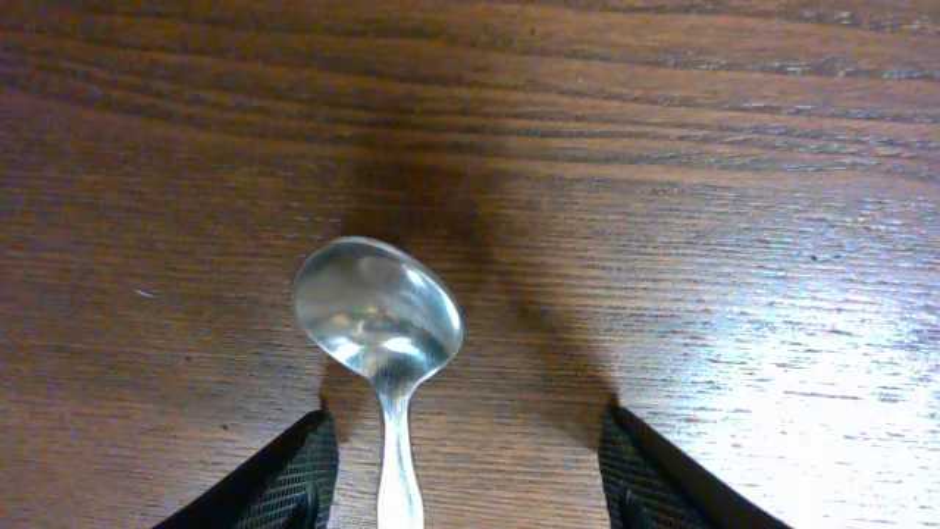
Q: Estimate the gripper-frame move that brings the fingertips to the spoon located at <376, 310>. Roughly is fine. Use a full sentence.
A: Getting the fingertips onto the spoon located at <376, 310> requires moving 1 inch left, 1 inch up and 0 inches back.
